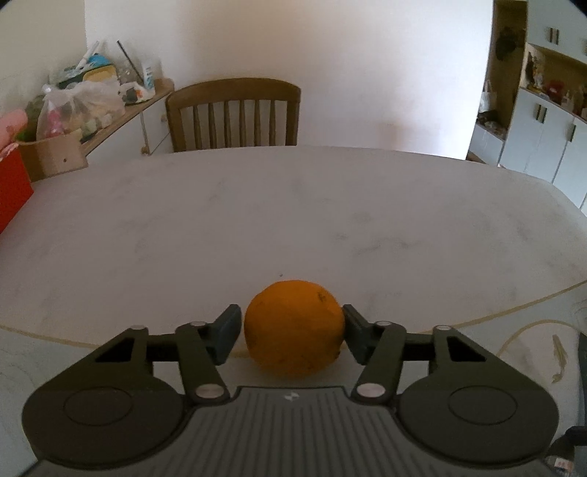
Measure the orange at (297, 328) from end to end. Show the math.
Actual size ≈ 4.8 cm
Edges: (244, 324), (344, 332)
Apparent size = √((344 - 244)² + (332 - 324)²) = 100 px
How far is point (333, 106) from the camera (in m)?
0.925
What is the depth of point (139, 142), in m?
0.603
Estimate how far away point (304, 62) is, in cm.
80.7
